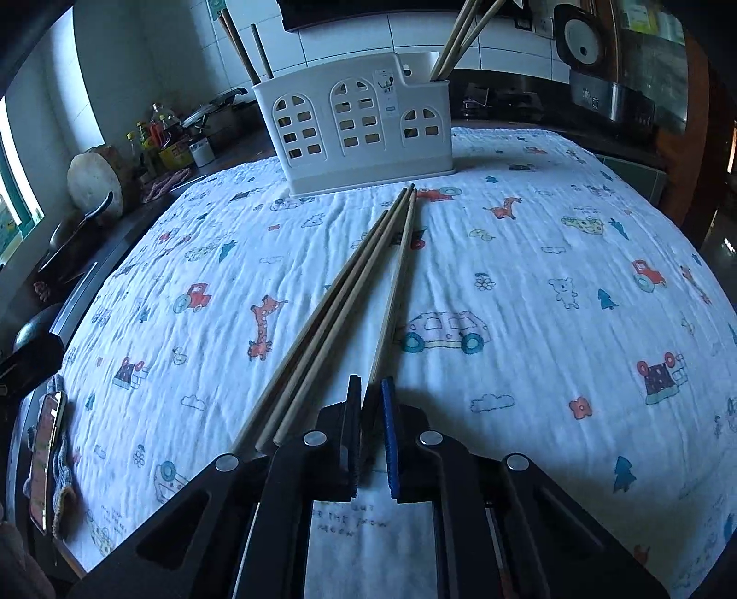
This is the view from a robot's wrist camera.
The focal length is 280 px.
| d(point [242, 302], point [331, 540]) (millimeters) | 164 |
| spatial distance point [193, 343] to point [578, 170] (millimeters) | 475 |
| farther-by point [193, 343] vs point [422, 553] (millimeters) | 97 |
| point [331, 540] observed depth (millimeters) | 89 |
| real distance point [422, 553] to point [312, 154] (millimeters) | 327 |
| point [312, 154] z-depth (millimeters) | 261 |
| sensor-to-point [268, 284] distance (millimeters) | 201 |
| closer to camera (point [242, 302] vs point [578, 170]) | point [242, 302] |
